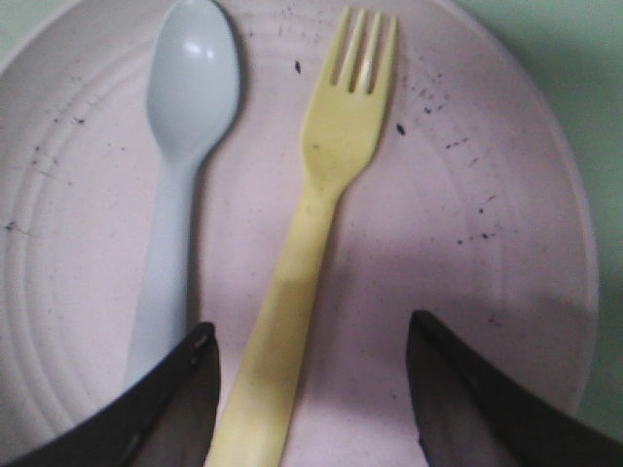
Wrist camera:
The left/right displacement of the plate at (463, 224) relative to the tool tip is 4.5 cm right.
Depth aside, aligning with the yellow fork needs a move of 0.9 cm right and 5.4 cm up.
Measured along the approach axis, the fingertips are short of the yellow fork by 5.7 cm.
